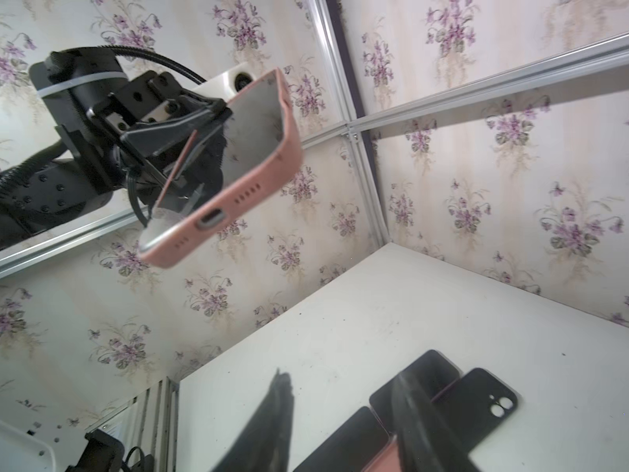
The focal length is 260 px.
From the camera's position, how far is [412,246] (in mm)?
816

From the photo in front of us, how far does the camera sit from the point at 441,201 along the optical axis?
670mm

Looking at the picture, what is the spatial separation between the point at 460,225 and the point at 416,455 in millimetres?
679

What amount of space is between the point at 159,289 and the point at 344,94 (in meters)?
0.70

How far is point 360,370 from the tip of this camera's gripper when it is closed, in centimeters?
46.2

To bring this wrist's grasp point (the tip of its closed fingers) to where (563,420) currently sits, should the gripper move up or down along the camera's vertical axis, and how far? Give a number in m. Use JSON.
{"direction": "down", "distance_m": 0.175}

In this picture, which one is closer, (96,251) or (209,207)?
(209,207)

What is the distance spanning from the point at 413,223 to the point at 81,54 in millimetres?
744

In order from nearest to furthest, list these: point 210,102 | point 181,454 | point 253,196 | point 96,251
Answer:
1. point 253,196
2. point 210,102
3. point 181,454
4. point 96,251

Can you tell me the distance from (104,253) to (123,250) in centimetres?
3.4

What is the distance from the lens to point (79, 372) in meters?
0.66

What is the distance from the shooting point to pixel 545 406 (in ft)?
1.09

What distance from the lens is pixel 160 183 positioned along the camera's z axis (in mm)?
247

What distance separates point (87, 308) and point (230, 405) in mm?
384

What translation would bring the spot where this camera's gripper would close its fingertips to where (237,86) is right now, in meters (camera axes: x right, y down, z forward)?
(-0.085, -0.190, 0.180)

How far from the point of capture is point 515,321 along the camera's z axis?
45.8cm

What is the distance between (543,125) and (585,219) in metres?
0.17

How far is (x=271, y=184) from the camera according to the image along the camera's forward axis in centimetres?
9.0

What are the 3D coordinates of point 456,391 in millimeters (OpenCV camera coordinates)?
(223, 227, 394)

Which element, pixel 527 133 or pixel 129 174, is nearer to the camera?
pixel 129 174

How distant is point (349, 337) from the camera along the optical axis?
589 mm

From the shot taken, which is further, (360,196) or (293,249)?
(360,196)

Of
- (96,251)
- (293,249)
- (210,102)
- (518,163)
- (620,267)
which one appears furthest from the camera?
(293,249)

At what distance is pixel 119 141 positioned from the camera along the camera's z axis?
23.4 cm

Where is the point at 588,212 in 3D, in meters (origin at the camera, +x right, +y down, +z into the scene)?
(0.460, -0.036, 0.397)

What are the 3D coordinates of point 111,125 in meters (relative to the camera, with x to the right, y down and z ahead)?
(-0.160, -0.082, 0.228)

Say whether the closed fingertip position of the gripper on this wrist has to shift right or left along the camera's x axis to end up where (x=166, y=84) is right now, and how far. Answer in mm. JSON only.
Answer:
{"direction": "left", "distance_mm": 134}
